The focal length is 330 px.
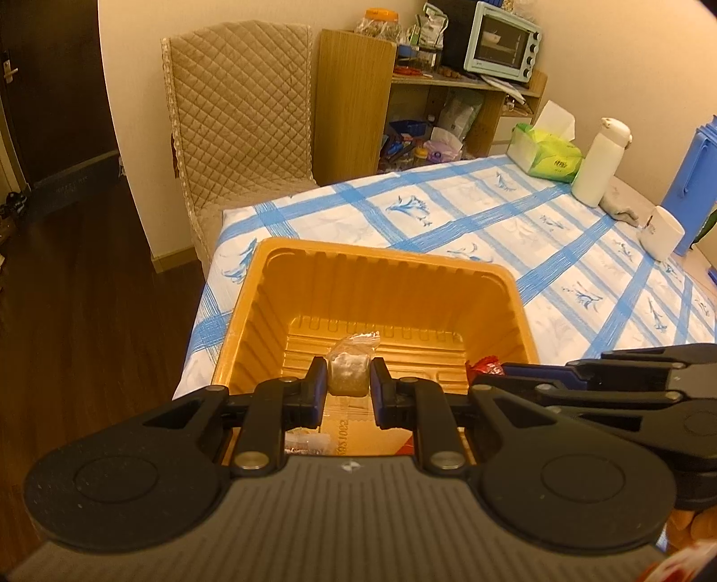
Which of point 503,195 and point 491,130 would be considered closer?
point 503,195

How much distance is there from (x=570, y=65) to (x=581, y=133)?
1.025ft

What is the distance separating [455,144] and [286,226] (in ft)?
3.353

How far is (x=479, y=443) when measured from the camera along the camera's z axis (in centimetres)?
7.7

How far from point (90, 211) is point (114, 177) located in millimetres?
353

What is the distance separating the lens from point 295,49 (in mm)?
785

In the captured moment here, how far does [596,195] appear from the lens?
0.515 metres

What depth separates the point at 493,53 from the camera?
0.997 meters

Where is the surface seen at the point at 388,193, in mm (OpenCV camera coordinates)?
(52, -124, 447)

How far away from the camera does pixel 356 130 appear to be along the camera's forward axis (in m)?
1.000

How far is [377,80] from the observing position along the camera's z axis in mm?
821

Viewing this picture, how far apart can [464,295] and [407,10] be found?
50.83 inches

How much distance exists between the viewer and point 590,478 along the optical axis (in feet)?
0.144

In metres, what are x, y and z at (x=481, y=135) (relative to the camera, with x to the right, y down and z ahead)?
(0.544, -0.613, 1.214)

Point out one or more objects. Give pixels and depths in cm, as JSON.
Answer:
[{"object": "chair cover", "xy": [242, 99], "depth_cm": 80.2}, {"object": "tablecloth", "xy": [516, 224], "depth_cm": 44.0}, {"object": "tray", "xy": [448, 273], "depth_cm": 26.5}]

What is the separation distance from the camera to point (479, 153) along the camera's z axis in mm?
1253

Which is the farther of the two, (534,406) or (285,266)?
(285,266)

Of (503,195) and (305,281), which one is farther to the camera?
(503,195)
